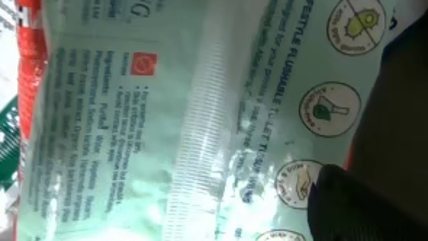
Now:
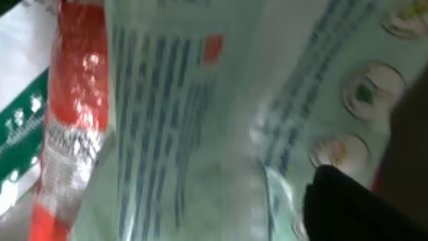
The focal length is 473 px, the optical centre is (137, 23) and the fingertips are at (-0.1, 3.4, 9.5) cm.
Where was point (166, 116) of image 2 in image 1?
[93, 118]
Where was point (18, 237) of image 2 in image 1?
out of view
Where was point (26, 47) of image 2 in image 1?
out of view
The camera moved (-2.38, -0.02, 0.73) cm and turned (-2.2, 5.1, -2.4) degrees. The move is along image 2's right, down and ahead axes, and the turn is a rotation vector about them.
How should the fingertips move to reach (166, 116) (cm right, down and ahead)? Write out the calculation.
In image 1: (93, 118)
Lens distortion: small
With the camera's turn undone = (93, 118) rotated by (2.2, -5.1, 2.4) degrees = (47, 97)
Shift in x = 47 - 166 = -119 px
Pixels from centre = 47 - 137 = -90 px
Depth = (focal length × move right - pixels from centre × move ahead) / shift = (473 × (-2.38) - (-90) × 0.73) / (-119) = (-1125.74 - (-65.7)) / (-119) = -1060.04 / (-119) = 8.9 cm
Right of the camera = (x - centre x) × depth / focal length = (166 - 137) × 8.9 / 473 = 0.5 cm
Down from the camera = (y - centre y) × depth / focal length = (116 - 23) × 8.9 / 473 = 1.7 cm
From the fingertips = (right, down, depth) - fingertips = (0.5, 1.7, 8.9) - (-0.1, 3.4, 9.5) = (0.6, -1.7, -0.6) cm
Between the fingers? maybe
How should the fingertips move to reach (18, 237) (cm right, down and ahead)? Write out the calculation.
In image 1: out of view, so can't triangulate
Estimated depth ≈ 15.1 cm
Right of the camera = (x - centre x) × depth / focal length = (18 - 137) × 15.1 / 473 = -3.8 cm
Down from the camera = (y - centre y) × depth / focal length = (237 - 23) × 15.1 / 473 = 6.8 cm
From the fingertips = (right, down, depth) - fingertips = (-3.8, 6.8, 15.1) - (-0.1, 3.4, 9.5) = (-3.7, 3.4, 5.6) cm
Between the fingers? no
